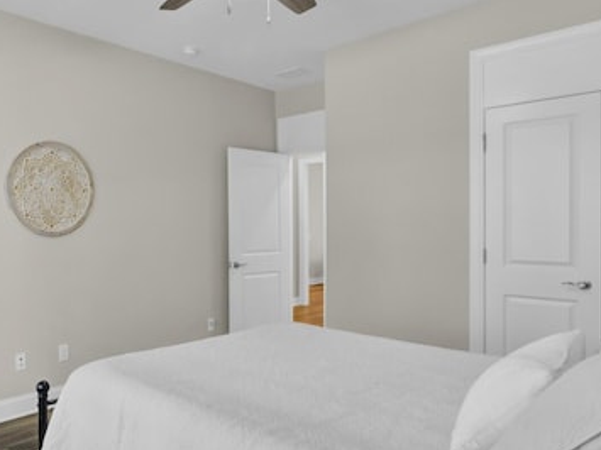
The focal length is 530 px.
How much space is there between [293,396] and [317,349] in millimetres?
664

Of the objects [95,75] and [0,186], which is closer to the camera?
[0,186]

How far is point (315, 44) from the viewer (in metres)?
4.15

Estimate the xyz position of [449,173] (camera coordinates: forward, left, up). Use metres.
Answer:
(3.71, -0.96, 0.35)

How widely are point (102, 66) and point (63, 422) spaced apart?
9.39 feet

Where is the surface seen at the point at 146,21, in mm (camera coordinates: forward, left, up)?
(3505, 1071, 1413)

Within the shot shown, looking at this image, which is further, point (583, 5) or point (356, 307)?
point (356, 307)

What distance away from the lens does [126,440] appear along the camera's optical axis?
166 cm

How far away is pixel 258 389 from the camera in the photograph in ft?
5.92

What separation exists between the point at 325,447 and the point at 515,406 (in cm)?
46

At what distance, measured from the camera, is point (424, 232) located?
3.81 m

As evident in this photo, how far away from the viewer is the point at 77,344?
3672mm

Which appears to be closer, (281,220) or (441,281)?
(441,281)

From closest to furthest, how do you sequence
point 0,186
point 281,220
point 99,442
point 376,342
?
point 99,442
point 376,342
point 0,186
point 281,220

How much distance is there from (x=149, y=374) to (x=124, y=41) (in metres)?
2.91

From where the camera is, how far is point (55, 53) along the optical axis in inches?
139

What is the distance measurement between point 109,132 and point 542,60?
2952 mm

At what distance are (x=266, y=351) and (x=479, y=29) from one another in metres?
2.52

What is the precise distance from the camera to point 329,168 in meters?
4.31

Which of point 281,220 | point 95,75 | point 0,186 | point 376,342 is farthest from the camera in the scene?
point 281,220

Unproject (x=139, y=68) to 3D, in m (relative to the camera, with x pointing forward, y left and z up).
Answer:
(4.13, 1.32, 1.28)

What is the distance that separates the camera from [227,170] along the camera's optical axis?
4870mm

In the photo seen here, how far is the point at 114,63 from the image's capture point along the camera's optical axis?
393cm
